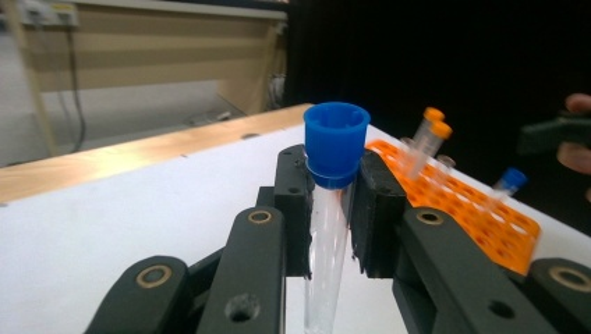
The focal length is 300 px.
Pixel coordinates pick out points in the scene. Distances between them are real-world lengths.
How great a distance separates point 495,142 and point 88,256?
1120 mm

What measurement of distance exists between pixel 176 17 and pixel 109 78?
42.0cm

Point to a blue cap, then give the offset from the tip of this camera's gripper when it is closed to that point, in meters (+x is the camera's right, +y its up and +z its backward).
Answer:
(335, 144), offset (0.001, 0.008, 0.033)

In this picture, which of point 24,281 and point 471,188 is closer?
point 24,281

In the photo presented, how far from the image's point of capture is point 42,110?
50.65 inches

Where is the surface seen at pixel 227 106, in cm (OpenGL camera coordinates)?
(-47.9, 43.3, -215.5)

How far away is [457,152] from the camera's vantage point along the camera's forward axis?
1089mm

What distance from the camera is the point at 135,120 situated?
175.8 centimetres

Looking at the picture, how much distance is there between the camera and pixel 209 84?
2358 mm

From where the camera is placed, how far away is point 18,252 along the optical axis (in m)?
0.270

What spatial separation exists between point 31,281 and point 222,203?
0.186 metres

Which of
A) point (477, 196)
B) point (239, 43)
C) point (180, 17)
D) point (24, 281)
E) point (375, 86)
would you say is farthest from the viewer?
point (239, 43)

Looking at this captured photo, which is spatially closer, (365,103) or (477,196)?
(477,196)

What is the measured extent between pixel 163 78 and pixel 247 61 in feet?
1.641

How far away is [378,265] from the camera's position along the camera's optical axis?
82 millimetres

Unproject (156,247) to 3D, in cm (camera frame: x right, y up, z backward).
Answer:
(-13.9, -8.0, -30.2)

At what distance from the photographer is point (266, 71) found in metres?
1.864

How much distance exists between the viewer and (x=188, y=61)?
1.576m
